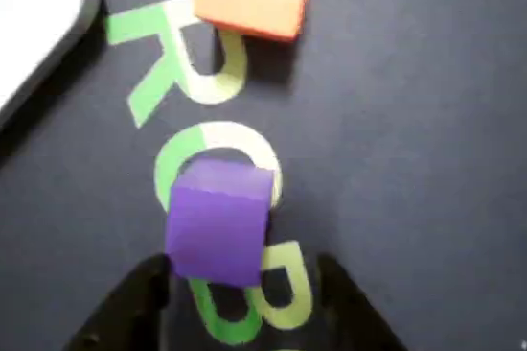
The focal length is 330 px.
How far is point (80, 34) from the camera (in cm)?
10.0
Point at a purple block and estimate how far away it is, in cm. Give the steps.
Position in the image: (219, 204)
Opposite edges: (169, 215), (266, 228)
Apparent size = √((266 − 169)² + (228 − 215)²) = 98 px
Actual size ≈ 2.6 cm
Depth = focal length × actual size ÷ apparent size = 330 × 2.6 ÷ 98 = 8.8 cm
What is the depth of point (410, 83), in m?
0.102
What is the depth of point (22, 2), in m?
0.104
